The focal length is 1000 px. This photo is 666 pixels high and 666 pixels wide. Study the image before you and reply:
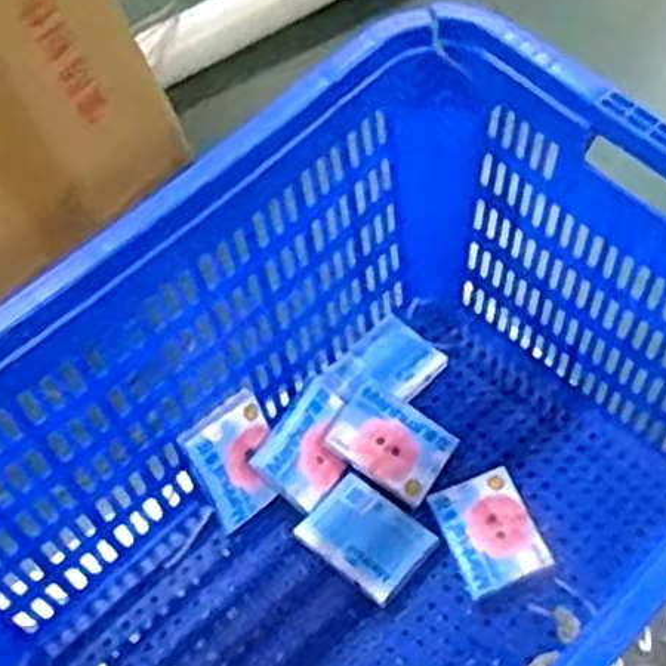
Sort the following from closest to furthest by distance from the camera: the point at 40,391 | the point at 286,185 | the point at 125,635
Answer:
the point at 40,391 < the point at 286,185 < the point at 125,635

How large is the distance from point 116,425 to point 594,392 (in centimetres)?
52.5

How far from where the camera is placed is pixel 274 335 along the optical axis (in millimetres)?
1060

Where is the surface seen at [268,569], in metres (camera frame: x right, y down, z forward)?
(-0.067, 0.252, 1.066)

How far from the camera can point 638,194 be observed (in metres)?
0.902

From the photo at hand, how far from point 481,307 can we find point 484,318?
0.016 meters

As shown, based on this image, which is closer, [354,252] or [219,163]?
[219,163]

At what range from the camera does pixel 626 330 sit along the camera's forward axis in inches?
40.11

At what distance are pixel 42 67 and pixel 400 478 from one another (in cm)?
116.4

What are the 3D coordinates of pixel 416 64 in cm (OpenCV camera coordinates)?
(8.1, -24.9, 97.1)

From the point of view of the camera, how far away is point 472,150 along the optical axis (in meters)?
1.048

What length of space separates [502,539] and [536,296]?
10.91 inches

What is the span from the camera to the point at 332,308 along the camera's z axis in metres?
1.124

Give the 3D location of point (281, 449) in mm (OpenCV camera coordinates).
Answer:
(-52, 125, 1074)

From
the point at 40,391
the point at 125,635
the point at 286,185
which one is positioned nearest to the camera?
the point at 40,391

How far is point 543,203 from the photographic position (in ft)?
3.346

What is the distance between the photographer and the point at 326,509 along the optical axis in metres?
1.065

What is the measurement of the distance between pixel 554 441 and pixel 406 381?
0.184 metres

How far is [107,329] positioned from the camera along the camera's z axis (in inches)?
33.95

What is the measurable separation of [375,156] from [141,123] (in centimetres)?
109.8

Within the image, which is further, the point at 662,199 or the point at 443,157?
the point at 443,157

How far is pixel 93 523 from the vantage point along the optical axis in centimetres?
102.3

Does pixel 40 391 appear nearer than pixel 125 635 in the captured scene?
Yes
